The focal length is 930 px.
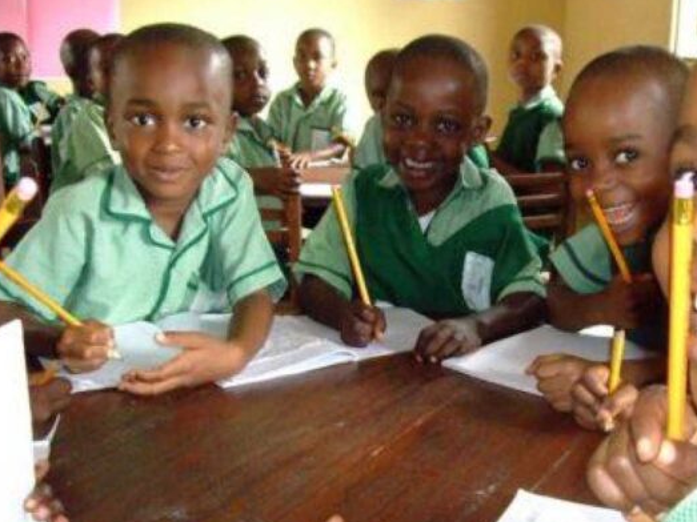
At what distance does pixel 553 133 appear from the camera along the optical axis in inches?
134

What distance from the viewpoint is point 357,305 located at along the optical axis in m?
1.34

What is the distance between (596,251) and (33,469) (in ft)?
3.40

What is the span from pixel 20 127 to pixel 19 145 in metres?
0.55

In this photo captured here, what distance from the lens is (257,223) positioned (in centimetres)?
154

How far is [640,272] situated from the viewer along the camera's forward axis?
1507 mm

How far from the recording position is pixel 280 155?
3.60m

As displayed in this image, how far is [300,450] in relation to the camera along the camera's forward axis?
0.91m

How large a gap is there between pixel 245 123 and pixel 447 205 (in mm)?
2232

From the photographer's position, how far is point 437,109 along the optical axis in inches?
64.8

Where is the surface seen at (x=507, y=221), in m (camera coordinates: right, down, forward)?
(0.28, -0.07, 1.63)

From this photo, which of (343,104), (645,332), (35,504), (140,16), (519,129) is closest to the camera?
(35,504)

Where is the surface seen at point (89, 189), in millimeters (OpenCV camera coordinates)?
(-386, -106, 1411)

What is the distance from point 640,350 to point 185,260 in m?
0.69

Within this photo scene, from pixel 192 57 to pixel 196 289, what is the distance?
359 millimetres

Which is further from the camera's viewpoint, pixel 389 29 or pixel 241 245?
pixel 389 29

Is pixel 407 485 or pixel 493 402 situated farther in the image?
pixel 493 402

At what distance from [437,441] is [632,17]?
12.9ft

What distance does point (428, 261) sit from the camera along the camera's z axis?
1.65 m

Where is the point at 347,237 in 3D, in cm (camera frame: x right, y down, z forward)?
(0, -3, 133)

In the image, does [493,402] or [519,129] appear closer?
[493,402]

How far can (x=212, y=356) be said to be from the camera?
112cm

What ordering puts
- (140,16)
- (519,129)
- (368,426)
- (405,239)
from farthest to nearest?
(140,16) > (519,129) > (405,239) > (368,426)
